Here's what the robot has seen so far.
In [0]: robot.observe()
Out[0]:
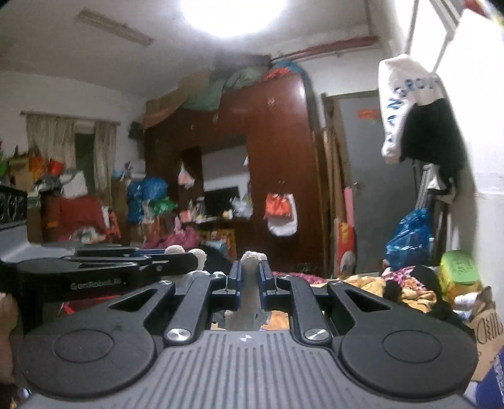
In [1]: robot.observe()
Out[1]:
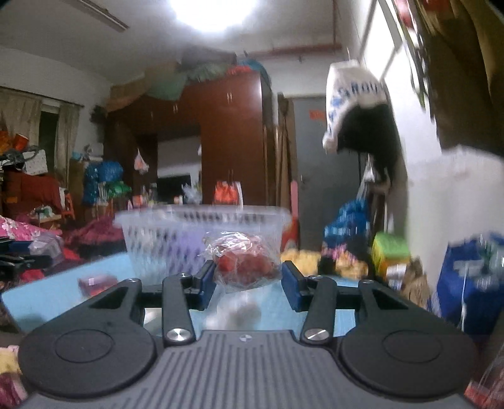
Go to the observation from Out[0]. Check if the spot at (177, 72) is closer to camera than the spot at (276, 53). No
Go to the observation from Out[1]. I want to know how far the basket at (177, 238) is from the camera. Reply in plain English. It's about 0.32 m away.
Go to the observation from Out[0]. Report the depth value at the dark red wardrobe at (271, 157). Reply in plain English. Estimated at 2.49 m.
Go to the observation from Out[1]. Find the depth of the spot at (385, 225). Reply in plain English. I'd say 1.45 m.
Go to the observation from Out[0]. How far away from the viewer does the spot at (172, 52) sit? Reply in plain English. Approximately 2.67 m.
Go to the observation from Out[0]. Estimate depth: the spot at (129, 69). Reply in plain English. The spot at (129, 69) sits about 2.82 m away.
